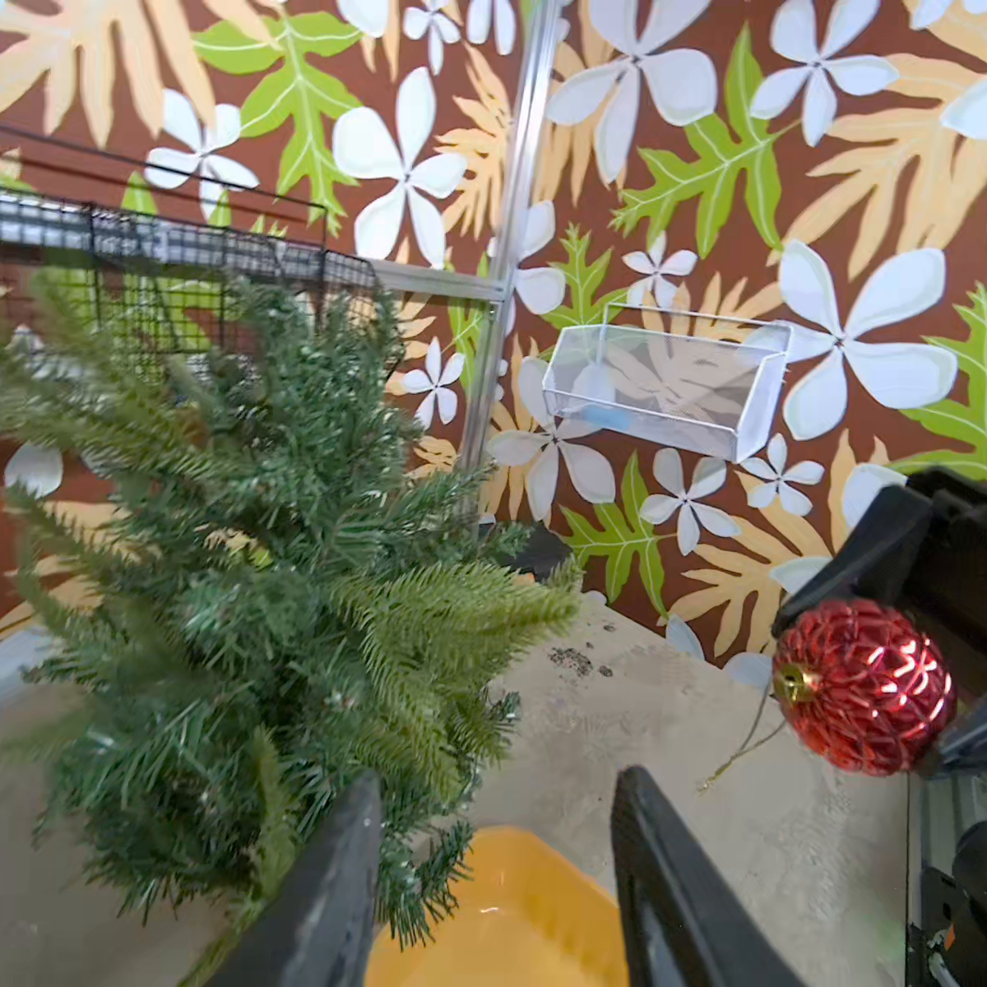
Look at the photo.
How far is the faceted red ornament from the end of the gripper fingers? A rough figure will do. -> 6 inches, roughly.
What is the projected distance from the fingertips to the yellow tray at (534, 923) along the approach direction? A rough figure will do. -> About 6 inches.
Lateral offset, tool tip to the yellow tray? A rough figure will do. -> Roughly 1 inch to the right for the yellow tray.
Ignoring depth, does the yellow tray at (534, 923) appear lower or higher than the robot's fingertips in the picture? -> In the picture, the yellow tray at (534, 923) appears lower than the robot's fingertips.
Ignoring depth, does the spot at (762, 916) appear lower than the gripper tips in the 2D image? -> Yes.
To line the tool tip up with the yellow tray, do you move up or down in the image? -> Down.
